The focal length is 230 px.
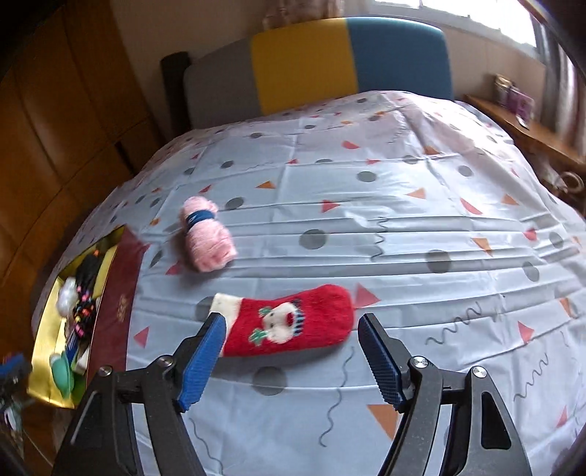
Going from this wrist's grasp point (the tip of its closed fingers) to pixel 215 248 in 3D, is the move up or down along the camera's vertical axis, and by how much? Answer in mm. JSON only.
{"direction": "up", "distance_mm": 44}

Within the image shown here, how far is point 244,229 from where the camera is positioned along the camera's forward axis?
0.28 metres

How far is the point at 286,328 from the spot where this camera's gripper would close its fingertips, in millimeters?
45

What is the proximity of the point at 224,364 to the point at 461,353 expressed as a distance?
206 millimetres

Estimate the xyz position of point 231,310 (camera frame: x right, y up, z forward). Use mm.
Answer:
(-55, -51, 201)

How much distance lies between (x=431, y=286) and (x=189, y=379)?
205 millimetres

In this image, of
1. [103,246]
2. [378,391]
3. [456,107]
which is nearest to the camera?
[378,391]

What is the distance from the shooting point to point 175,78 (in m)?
0.75

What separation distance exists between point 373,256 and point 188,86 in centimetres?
109.1

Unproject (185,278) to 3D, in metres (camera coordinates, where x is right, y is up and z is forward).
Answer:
(-0.127, -0.027, 0.248)

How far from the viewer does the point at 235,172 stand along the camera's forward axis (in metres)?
0.41

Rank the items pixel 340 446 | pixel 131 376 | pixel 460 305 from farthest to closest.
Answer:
pixel 460 305 > pixel 340 446 > pixel 131 376

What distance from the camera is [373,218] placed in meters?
0.25

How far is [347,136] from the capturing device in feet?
1.34

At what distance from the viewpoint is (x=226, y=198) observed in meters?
0.34

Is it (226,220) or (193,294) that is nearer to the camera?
(193,294)

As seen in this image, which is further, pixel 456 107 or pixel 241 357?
pixel 456 107

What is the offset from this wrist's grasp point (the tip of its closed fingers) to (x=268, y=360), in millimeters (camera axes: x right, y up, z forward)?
(-20, -51, 44)

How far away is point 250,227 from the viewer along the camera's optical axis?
28.1cm

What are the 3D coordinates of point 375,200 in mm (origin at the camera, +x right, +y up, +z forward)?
(108, 71, 269)

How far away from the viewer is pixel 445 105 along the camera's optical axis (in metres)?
0.38

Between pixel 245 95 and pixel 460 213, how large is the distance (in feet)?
2.84

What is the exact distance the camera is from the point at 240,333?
173 mm

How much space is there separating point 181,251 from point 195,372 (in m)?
0.24

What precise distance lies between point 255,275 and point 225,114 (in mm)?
870

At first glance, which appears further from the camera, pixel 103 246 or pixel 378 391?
pixel 103 246

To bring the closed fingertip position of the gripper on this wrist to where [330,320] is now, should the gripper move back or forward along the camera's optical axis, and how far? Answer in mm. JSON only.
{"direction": "forward", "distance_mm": 41}
